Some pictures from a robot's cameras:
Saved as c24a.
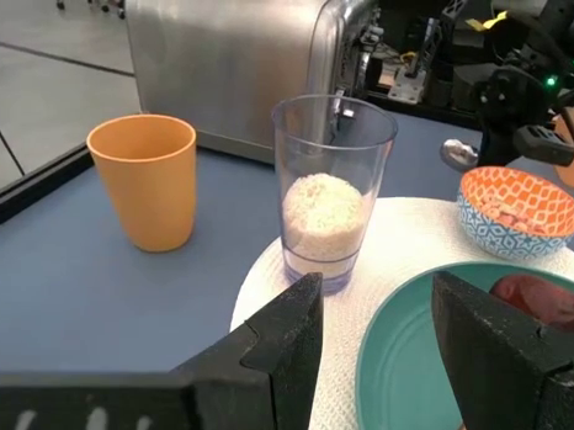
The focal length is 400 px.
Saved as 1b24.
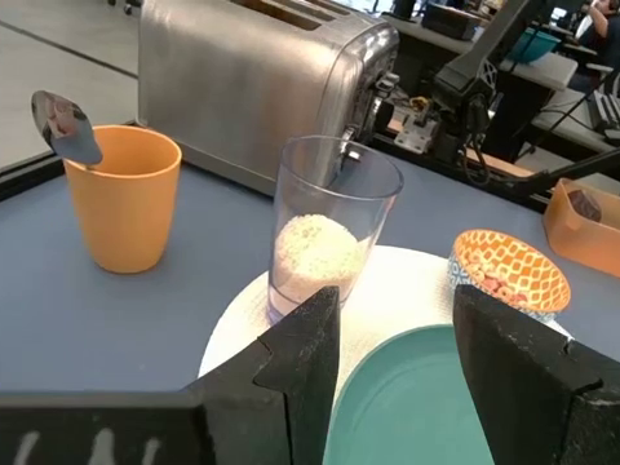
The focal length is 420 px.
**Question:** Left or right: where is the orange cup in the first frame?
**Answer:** Left

